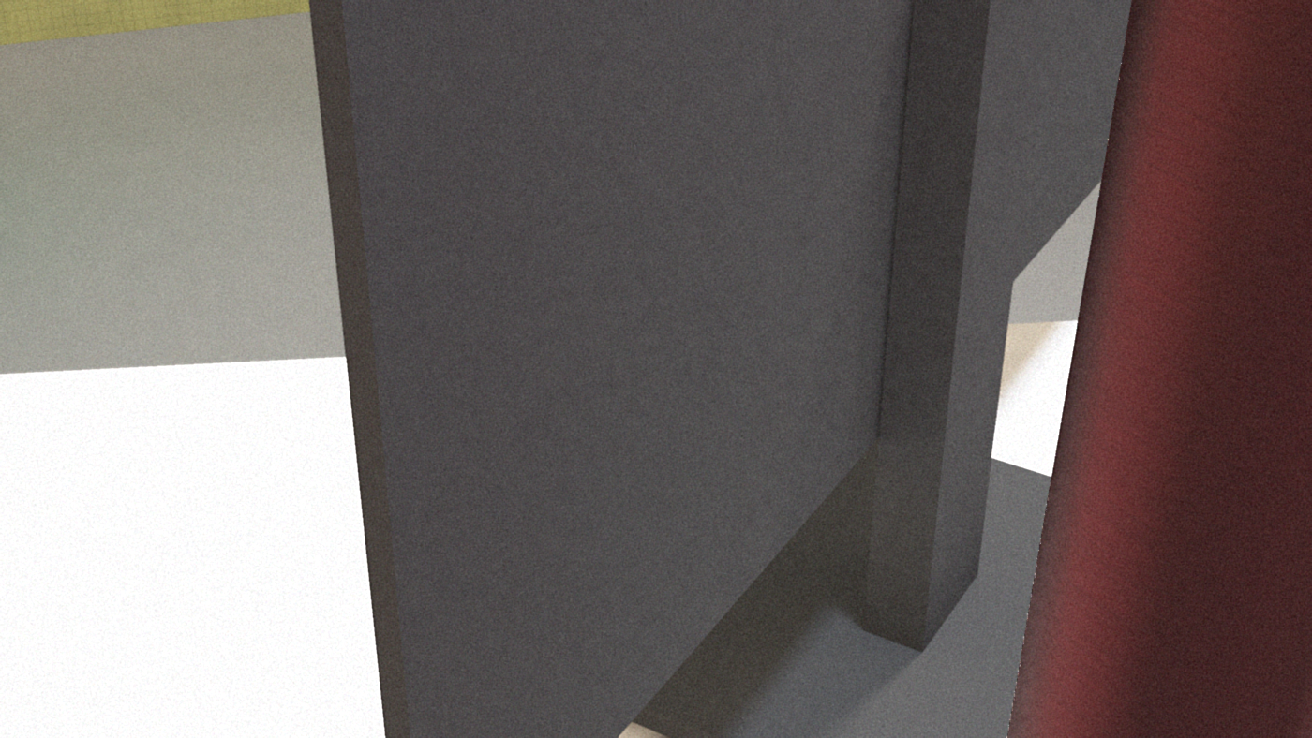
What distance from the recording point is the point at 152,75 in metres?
3.051

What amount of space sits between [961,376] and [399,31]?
1.130 feet

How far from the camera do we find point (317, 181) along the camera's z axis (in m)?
2.732

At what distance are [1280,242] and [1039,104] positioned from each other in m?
0.567

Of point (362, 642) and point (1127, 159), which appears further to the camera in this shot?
point (362, 642)

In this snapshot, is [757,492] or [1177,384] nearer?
[1177,384]

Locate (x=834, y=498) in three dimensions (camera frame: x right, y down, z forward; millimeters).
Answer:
(76, 56, 801)

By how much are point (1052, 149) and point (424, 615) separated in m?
0.432

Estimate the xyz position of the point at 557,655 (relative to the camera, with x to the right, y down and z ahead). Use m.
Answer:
(-0.026, 0.077, 0.500)

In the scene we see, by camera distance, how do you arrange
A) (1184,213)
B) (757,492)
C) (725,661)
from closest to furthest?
(1184,213)
(757,492)
(725,661)

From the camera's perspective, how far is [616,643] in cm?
53.1

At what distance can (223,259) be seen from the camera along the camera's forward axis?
253.3 centimetres

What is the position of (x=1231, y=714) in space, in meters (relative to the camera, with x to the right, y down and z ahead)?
(0.069, 0.041, 0.223)

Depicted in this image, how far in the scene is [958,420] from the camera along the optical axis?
0.672 metres

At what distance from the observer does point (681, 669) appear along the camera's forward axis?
27.93 inches

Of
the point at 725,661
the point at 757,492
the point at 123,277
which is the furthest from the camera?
the point at 123,277

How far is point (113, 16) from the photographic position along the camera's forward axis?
3.186m

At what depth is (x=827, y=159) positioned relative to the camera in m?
0.567

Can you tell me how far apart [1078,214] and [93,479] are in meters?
2.028

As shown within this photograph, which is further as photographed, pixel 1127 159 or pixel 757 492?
pixel 757 492

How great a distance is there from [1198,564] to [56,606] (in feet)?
2.053

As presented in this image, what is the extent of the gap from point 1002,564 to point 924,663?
0.072 m

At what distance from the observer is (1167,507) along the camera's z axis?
21.1 cm
